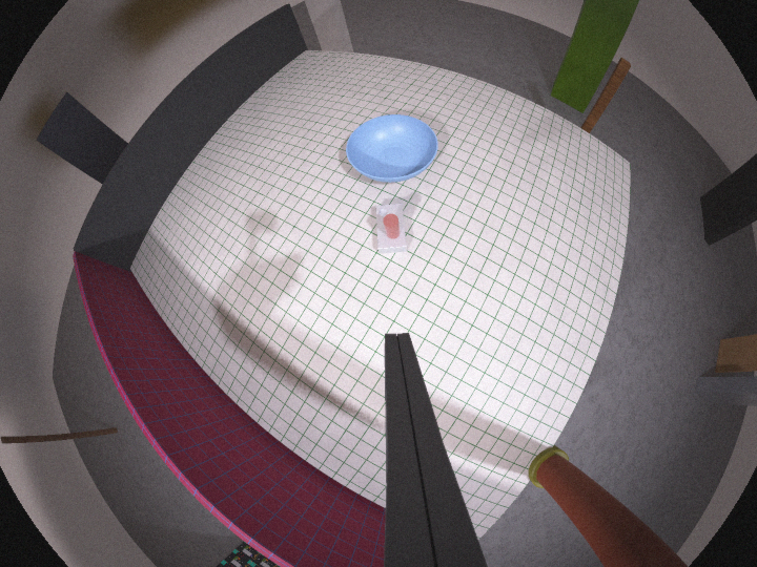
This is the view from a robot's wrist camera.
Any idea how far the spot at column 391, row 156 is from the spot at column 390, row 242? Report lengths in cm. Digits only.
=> 22.7
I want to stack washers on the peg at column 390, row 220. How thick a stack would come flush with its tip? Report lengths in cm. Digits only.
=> 5.2
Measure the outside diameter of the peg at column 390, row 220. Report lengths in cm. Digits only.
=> 2.6
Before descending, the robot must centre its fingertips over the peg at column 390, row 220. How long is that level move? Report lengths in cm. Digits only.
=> 20.5
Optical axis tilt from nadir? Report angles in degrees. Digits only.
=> 15
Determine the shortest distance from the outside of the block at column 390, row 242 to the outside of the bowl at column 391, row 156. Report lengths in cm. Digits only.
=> 4.6
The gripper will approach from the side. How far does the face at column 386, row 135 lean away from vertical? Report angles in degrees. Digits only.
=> 50
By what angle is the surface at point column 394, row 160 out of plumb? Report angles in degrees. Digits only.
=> 90
